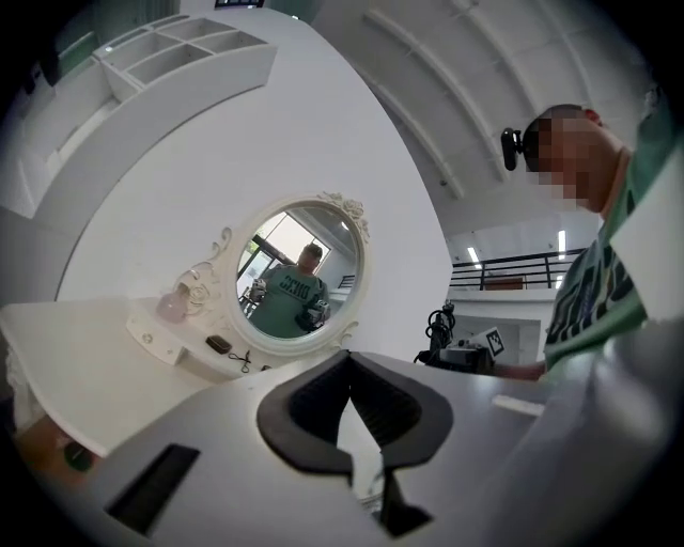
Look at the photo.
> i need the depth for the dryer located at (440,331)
30.6 cm
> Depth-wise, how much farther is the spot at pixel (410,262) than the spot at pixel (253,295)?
40.3 cm
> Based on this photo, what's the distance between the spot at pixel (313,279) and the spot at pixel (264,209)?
32.1 cm
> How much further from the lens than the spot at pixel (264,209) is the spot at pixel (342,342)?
12.4 cm
